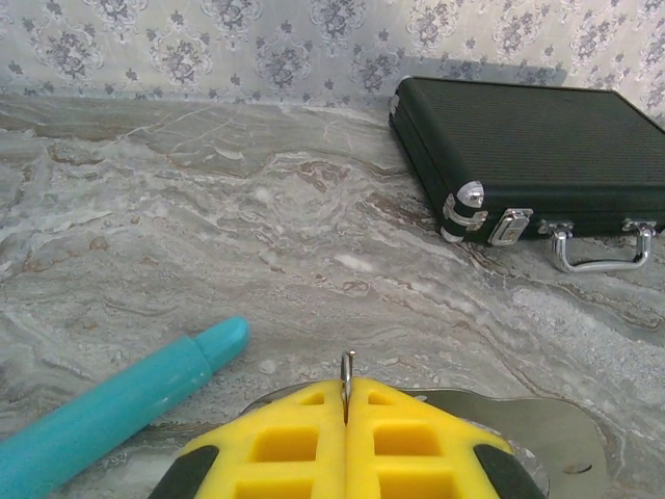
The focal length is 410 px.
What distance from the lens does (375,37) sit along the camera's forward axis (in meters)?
0.483

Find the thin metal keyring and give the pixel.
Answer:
[347, 366]

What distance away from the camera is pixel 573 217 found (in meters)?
0.362

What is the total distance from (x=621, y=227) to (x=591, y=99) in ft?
0.606

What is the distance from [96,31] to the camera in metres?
0.426

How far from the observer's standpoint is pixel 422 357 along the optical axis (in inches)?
11.38

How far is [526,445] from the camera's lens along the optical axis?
0.833 ft

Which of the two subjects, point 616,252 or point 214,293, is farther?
point 616,252

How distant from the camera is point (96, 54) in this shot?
0.442 metres

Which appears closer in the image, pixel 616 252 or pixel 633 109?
pixel 616 252

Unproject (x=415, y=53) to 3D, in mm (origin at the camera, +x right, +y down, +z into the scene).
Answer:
(97, -245, 506)

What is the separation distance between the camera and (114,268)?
30.1cm

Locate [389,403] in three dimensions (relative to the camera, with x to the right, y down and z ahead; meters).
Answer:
(0.010, 0.029, 0.077)

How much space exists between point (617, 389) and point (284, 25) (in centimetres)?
47.0

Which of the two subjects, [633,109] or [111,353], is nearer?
[111,353]

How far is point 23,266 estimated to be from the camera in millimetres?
291

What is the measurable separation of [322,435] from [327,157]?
389 mm

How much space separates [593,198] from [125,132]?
0.451 m
